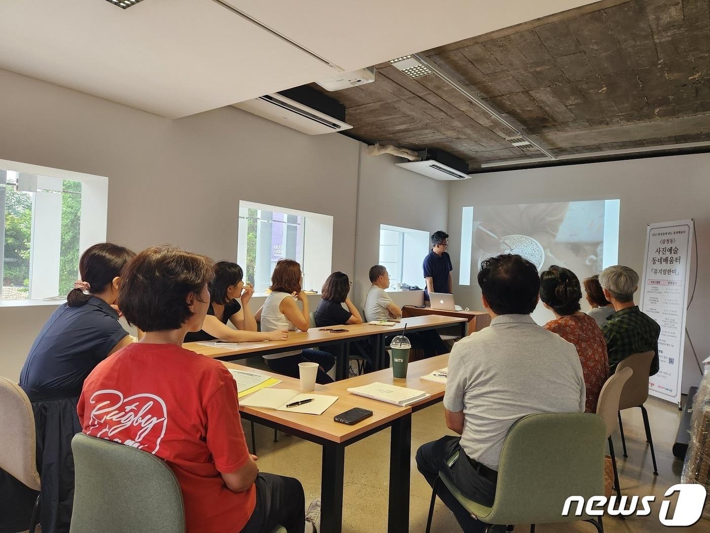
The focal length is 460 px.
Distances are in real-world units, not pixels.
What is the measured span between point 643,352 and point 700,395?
520 millimetres

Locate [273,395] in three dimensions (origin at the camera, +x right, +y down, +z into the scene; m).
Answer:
(-0.33, 0.52, 1.86)

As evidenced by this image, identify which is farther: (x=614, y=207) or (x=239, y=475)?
(x=614, y=207)

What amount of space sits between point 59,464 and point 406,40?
2519 millimetres

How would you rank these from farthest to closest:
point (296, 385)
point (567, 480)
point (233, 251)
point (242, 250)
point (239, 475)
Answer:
point (242, 250) → point (233, 251) → point (296, 385) → point (567, 480) → point (239, 475)

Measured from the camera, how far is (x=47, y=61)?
2.79 meters

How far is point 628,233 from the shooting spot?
590cm

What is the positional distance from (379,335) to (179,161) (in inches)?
90.7

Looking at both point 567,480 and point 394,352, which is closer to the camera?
point 567,480

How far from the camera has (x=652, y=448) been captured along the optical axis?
2.97m

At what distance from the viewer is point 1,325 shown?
3.06 metres

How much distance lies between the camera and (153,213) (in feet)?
12.5

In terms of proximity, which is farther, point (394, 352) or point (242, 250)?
point (242, 250)

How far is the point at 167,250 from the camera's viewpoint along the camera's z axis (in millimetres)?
1222

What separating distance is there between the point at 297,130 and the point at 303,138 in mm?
116

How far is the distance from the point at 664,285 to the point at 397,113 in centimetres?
336

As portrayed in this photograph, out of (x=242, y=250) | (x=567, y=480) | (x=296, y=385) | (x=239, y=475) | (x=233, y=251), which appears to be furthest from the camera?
(x=242, y=250)

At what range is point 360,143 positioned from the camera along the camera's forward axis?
5.89 meters

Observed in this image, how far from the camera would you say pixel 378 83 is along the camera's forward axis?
408 centimetres

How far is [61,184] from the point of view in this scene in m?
3.70

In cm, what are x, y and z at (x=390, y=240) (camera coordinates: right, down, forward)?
(55, -41, 712)

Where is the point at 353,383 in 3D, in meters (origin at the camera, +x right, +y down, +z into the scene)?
(-0.01, 0.55, 2.14)

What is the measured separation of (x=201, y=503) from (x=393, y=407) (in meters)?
0.84
